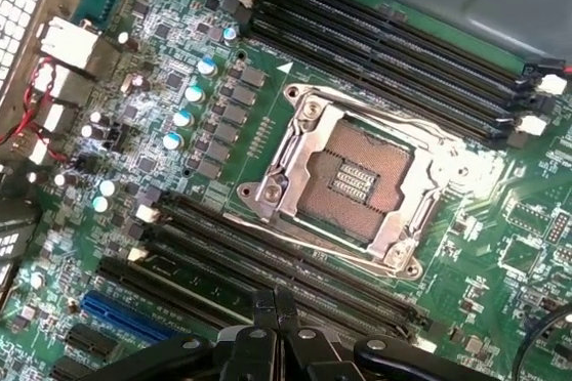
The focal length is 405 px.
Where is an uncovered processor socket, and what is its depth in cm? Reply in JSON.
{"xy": [350, 179], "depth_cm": 20.4}
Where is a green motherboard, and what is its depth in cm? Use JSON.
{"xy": [490, 277], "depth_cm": 20.1}
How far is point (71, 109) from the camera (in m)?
0.207
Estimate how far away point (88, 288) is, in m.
0.218
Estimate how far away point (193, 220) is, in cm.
21.0
